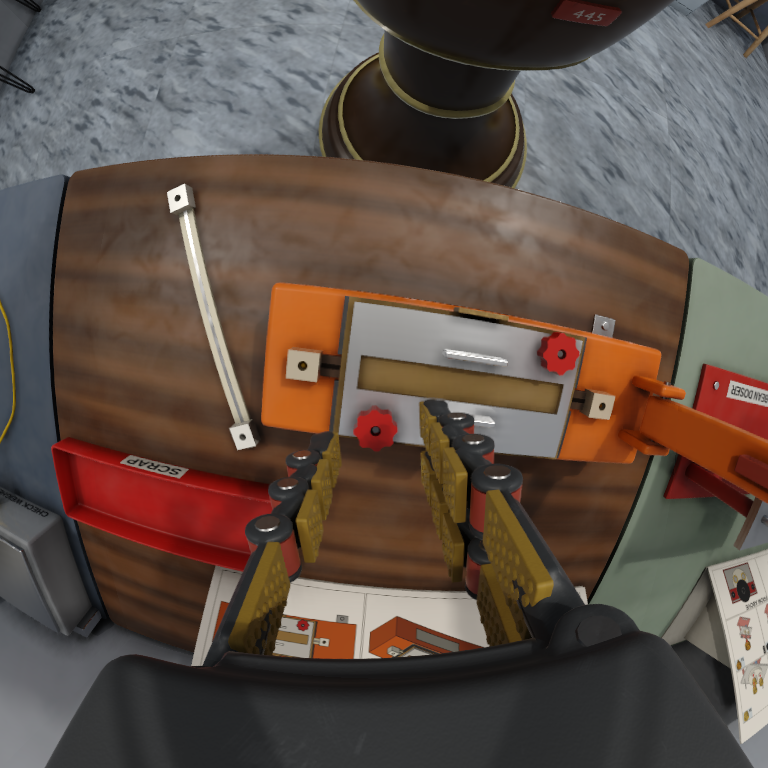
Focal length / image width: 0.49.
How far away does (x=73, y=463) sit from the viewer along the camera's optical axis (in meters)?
0.313

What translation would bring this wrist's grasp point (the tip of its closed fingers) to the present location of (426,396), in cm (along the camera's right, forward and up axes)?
(2.9, 7.8, 2.7)

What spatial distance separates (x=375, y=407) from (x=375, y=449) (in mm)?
26

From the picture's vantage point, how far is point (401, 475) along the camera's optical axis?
32.2 centimetres

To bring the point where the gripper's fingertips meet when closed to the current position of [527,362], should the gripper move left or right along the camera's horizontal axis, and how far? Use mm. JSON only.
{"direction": "right", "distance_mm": 96}

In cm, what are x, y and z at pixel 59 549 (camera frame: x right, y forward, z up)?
(-41.4, 31.8, -21.1)

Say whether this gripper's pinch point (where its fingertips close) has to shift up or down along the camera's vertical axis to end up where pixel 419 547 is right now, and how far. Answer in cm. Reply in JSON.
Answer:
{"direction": "down", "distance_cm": 12.4}

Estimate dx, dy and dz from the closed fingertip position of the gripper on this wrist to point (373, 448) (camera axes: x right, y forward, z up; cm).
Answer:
(-0.5, 6.5, -0.4)

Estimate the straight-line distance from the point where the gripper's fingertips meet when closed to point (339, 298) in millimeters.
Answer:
116

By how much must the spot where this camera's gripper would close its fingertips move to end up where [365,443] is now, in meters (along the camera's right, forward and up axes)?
(-0.010, 0.064, -0.001)

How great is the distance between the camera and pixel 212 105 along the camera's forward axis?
856 millimetres

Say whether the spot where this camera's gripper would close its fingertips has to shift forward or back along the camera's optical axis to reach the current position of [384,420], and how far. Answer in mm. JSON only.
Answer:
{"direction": "forward", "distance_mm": 61}

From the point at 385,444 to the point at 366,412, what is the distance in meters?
0.023

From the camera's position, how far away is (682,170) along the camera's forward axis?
2.978ft

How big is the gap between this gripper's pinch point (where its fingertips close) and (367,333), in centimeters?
9.3

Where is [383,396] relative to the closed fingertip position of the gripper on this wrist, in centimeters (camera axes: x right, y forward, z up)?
(0.1, 7.3, 2.8)

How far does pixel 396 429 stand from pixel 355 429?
0.025 metres

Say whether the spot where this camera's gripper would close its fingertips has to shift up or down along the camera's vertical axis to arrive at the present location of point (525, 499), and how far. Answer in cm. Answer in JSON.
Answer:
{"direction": "down", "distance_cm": 7.6}

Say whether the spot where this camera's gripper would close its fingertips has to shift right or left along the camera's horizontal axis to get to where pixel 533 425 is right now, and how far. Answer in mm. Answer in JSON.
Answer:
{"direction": "right", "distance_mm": 105}

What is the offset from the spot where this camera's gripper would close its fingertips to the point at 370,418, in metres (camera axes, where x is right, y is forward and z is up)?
(-0.007, 0.060, 0.015)
